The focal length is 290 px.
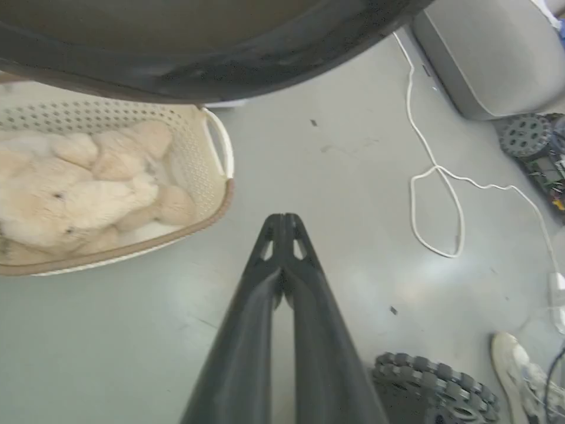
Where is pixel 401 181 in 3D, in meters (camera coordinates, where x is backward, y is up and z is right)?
(-0.854, 0.090, 0.357)

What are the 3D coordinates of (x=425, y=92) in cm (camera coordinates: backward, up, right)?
(-113.5, 48.5, 58.1)

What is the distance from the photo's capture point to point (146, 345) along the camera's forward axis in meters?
0.427

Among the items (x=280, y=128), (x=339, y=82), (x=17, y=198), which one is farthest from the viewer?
(x=339, y=82)

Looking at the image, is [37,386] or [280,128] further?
[280,128]

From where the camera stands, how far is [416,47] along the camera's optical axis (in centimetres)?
125.2

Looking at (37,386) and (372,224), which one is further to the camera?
(372,224)

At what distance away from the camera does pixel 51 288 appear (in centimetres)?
40.1

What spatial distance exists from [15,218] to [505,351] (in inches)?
41.61

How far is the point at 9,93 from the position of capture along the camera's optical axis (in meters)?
0.328

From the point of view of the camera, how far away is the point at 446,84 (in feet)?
4.004

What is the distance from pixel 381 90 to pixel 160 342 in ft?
3.208

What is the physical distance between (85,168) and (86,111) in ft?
0.373

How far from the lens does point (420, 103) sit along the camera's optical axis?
1.085m

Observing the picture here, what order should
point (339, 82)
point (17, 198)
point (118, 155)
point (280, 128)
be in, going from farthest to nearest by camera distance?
point (339, 82) → point (280, 128) → point (118, 155) → point (17, 198)

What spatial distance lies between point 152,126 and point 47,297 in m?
0.281

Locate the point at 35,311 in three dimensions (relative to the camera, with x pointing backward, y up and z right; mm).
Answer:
(-384, -132, -327)

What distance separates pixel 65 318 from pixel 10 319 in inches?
2.42

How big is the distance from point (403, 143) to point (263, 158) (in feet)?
1.750

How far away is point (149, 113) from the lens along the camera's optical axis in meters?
0.450

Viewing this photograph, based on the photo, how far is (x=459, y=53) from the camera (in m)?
1.148

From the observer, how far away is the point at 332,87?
0.862 metres

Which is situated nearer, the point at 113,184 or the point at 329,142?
the point at 113,184
